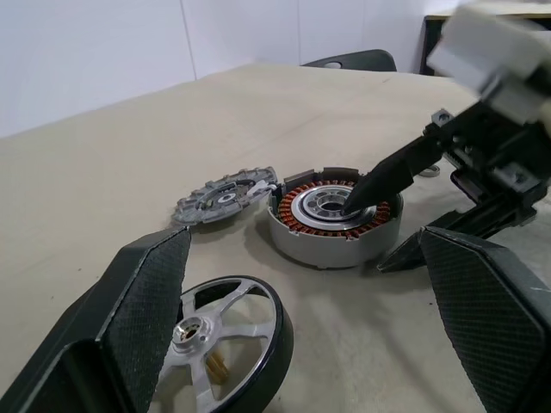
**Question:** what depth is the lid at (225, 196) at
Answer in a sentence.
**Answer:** The picture puts the lid at (225, 196) at a depth of 26.8 cm.

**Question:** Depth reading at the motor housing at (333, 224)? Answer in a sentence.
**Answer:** Along the camera's viewing axis, the motor housing at (333, 224) is 21.6 cm out.

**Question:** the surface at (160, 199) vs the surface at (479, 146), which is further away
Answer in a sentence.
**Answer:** In terms of distance to the camera, between the surface at (160, 199) and the surface at (479, 146) the larger belongs to the surface at (160, 199).

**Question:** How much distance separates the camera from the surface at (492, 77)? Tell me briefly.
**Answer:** The depth of the surface at (492, 77) is 13.0 cm.

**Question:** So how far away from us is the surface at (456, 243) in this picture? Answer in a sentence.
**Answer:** The picture puts the surface at (456, 243) at a depth of 8.2 cm.

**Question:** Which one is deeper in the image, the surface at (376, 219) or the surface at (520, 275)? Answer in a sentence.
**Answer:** Between the surface at (520, 275) and the surface at (376, 219), the more distant from the lens is the surface at (376, 219).

